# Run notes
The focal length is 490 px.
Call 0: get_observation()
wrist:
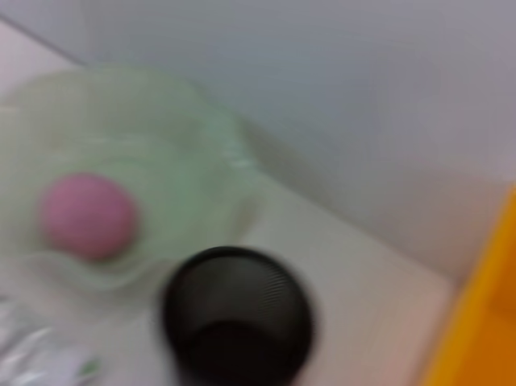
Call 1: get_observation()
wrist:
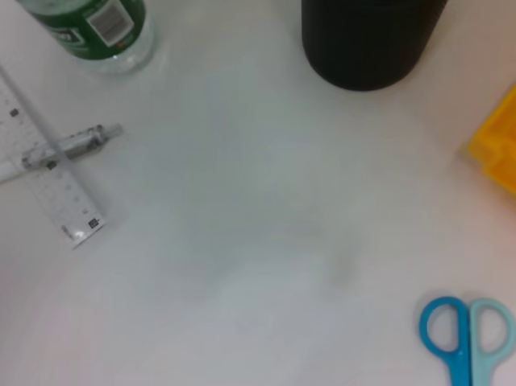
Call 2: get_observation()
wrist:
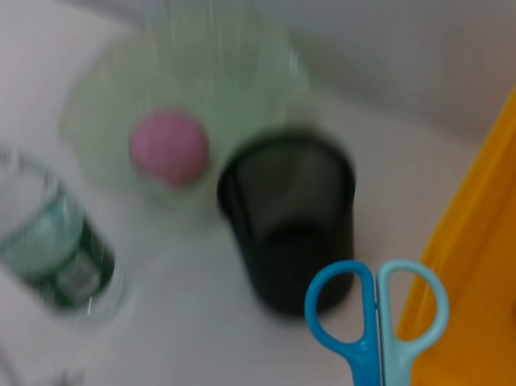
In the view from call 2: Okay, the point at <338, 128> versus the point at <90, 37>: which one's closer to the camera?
Depth-wise, of the point at <338, 128> and the point at <90, 37>, the nearer is the point at <338, 128>.
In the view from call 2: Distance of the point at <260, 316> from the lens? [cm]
The point at <260, 316> sits 35.7 cm from the camera.
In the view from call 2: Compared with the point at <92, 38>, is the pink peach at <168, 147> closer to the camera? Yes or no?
Yes.
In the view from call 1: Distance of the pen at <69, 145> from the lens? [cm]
From the lens, the pen at <69, 145> is about 31.6 cm away.
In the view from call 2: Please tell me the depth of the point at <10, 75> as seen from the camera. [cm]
Looking through the camera, the point at <10, 75> is about 57.9 cm away.
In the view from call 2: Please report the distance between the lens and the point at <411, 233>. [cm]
The point at <411, 233> sits 37.8 cm from the camera.
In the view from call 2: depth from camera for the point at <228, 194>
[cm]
The distance from the camera to the point at <228, 194> is 30.2 cm.
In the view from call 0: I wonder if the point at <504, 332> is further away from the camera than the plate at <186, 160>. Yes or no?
No.
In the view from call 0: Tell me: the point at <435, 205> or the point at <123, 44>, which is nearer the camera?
Between the point at <435, 205> and the point at <123, 44>, the one closer to the camera is the point at <435, 205>.
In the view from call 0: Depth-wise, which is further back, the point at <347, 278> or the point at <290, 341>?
Seen from the camera, of the point at <347, 278> and the point at <290, 341> the further one is the point at <347, 278>.
